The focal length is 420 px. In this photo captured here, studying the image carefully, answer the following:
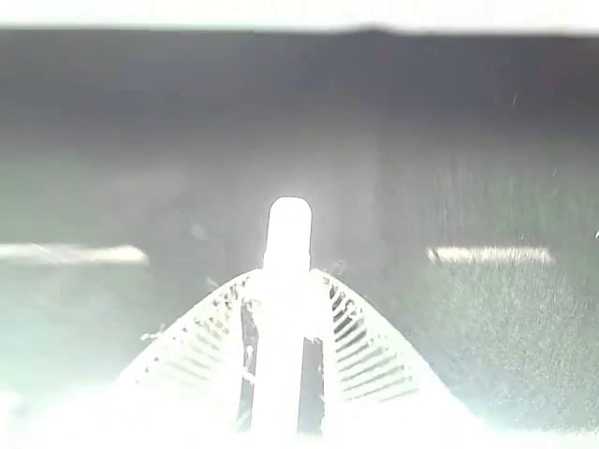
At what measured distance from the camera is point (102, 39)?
1.045 ft

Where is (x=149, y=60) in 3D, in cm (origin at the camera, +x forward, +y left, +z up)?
(31.5, 12.2, 12.2)

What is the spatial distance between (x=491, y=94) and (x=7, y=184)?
35.1 centimetres

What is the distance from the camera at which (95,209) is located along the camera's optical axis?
0.29 meters

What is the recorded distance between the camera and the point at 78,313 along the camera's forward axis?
0.27 metres

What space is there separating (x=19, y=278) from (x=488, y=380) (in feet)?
1.00

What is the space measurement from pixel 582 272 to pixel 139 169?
30.7 cm

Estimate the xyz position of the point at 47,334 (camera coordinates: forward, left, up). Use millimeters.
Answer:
(266, 167, -69)

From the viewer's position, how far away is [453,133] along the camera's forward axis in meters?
0.30

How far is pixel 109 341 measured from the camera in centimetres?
26.5

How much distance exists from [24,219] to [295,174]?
18.4cm

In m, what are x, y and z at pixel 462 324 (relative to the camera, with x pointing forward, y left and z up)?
(0.272, -0.096, -0.064)

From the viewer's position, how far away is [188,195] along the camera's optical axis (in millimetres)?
288

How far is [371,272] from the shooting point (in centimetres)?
27.9

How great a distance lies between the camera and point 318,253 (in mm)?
282

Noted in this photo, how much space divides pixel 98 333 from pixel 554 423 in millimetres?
287

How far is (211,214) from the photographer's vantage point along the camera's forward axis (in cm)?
28.6

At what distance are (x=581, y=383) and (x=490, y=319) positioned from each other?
0.218 ft
